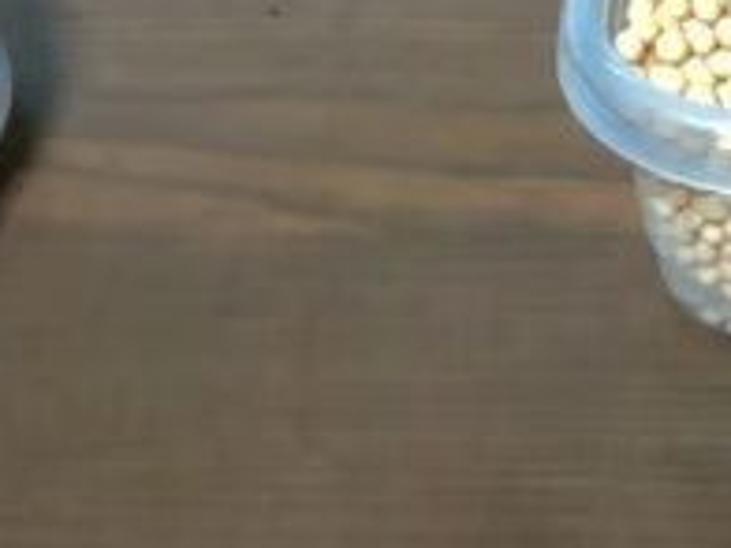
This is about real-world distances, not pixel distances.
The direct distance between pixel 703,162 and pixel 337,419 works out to 10.1 centimetres.
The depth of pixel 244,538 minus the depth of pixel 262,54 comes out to -11.6 centimetres.
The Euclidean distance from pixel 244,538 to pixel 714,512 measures 9.0 centimetres.
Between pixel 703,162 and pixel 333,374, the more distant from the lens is pixel 333,374.
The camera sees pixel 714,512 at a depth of 22.4 centimetres.
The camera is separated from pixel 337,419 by 26.1 centimetres.
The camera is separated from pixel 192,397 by 27.4 centimetres.
